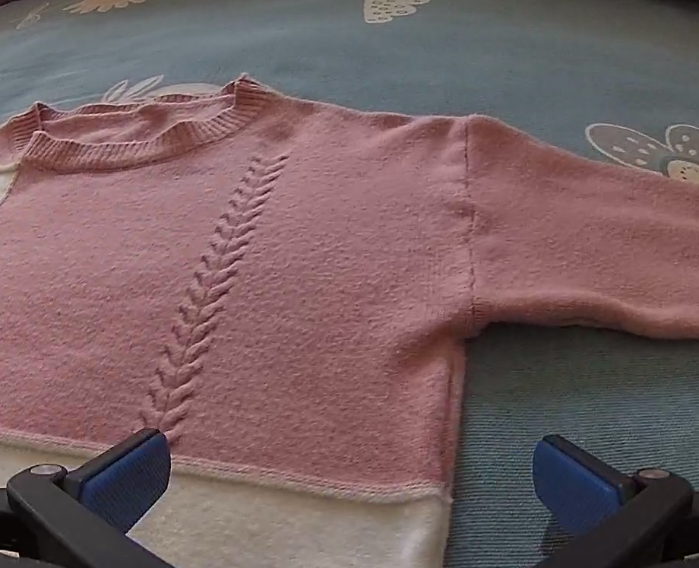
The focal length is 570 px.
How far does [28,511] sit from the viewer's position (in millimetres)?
70

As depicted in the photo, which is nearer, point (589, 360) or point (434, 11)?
point (589, 360)

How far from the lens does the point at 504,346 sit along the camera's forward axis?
8.81 inches

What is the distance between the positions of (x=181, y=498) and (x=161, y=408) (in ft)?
0.13

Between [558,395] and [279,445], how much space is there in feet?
0.35

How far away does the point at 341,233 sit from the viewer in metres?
0.27

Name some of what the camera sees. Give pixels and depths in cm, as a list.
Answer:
- bed (601,36): 48.2 cm

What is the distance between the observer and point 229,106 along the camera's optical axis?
1.212ft

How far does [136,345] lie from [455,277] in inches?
5.47

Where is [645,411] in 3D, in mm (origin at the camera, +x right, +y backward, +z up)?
(117, -198, -50)

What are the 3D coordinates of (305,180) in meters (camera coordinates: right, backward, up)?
(-0.024, -0.305, 0.056)

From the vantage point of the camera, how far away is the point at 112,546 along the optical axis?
0.211ft

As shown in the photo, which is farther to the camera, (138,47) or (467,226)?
(138,47)

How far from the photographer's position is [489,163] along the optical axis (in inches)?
11.90

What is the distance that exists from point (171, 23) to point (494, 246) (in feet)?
1.52

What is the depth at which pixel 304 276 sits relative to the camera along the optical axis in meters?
0.25

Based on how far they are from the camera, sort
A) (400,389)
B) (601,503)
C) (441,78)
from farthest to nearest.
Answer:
(441,78), (400,389), (601,503)

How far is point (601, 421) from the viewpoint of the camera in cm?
19.7
